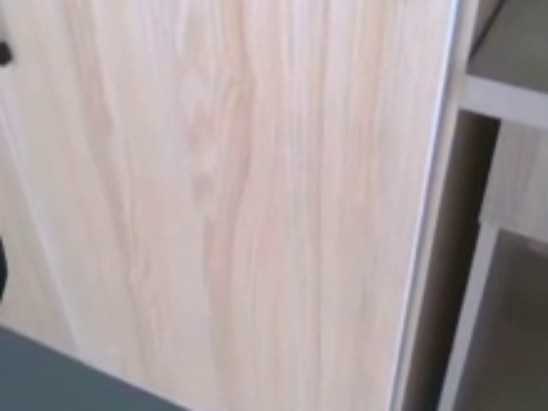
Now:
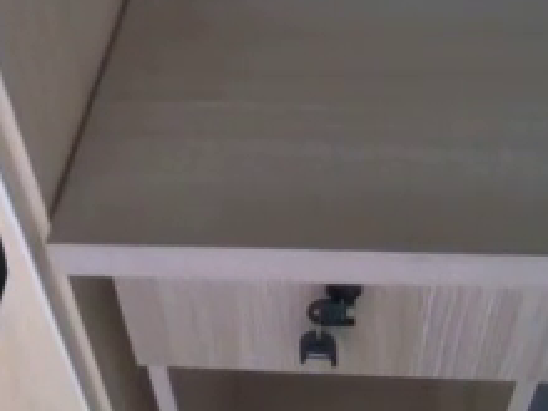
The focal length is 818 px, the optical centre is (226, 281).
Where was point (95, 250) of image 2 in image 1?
[505, 90]
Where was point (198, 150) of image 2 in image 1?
out of view
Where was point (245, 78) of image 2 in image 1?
out of view
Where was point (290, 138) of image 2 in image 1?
out of view
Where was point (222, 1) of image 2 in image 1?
out of view
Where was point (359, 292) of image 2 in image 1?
out of view
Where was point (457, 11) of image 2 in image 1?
out of view
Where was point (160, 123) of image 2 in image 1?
out of view
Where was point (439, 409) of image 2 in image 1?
out of view
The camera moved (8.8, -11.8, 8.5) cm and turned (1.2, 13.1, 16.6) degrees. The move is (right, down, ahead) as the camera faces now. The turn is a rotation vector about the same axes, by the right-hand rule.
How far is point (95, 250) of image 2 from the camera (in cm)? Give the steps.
Same point in image 1: (505, 90)
Lens distortion: small
Corrected for the turn = (505, 90) rotated by (-1.2, -13.1, -16.6) degrees = (250, 73)
Parallax in y = 73 - 250 = -177 px
Pixels from centre = 73 - 281 = -208 px
Depth = (focal length × move down - pixels from centre × move ahead) / parallax = (818 × (-11.8) - (-208) × 8.5) / (-177) = (-9652.4 - (-1768)) / (-177) = -7884.4 / (-177) = 44.5 cm
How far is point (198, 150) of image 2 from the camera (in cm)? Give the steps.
Same point in image 1: out of view, so can't triangulate
Depth ≈ 48.5 cm
